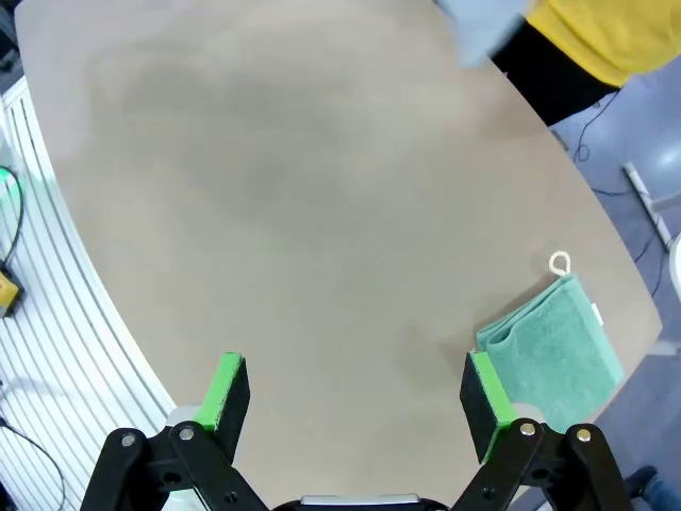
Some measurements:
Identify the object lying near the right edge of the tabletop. It is a folded teal-green towel with a white hanging loop.
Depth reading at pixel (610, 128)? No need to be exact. The distance from the camera to pixel (610, 128) comes out to 1.52 metres.
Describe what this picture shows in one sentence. A black gripper with green-lined fingers is held over a mostly bare tan tabletop with a folded cloth near its right edge, while a person in yellow stands beside the table.
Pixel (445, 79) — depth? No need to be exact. From where the picture was taken, pixel (445, 79) is about 0.47 metres away.
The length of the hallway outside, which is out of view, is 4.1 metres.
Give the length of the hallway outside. 4.1 metres
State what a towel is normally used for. Drying or wiping things
